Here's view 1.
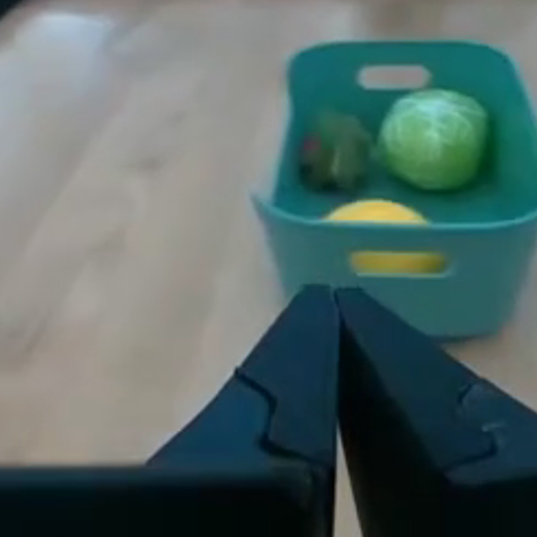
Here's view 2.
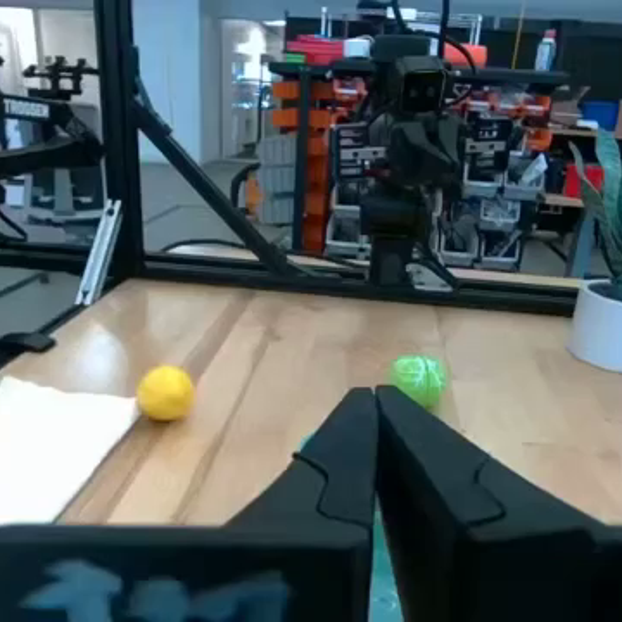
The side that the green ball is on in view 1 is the right.
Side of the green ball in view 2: right.
